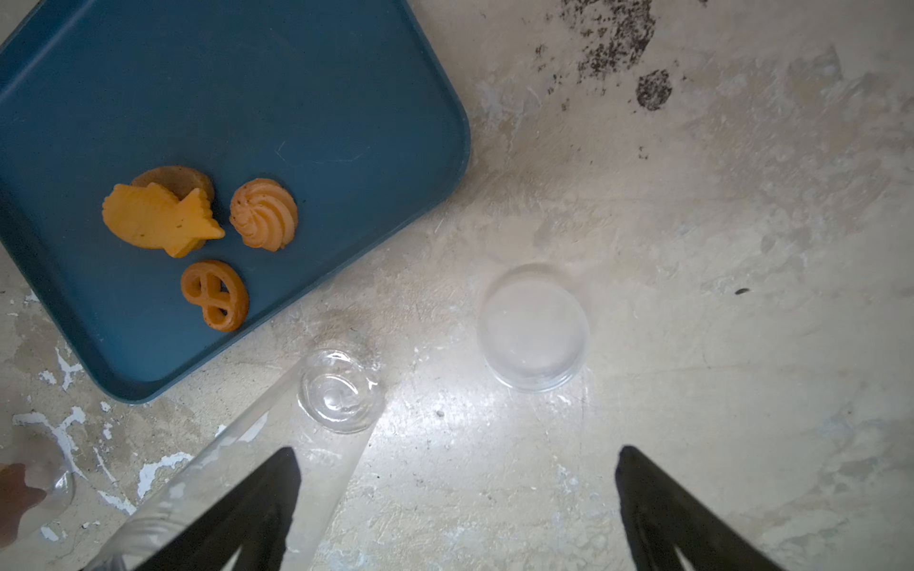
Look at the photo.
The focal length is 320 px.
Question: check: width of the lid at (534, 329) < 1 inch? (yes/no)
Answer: No.

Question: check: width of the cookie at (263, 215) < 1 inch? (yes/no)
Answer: No.

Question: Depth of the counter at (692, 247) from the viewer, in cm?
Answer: 18.1

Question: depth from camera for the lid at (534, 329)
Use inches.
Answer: 7.8

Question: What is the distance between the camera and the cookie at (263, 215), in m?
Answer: 0.191

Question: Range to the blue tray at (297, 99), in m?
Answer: 0.191

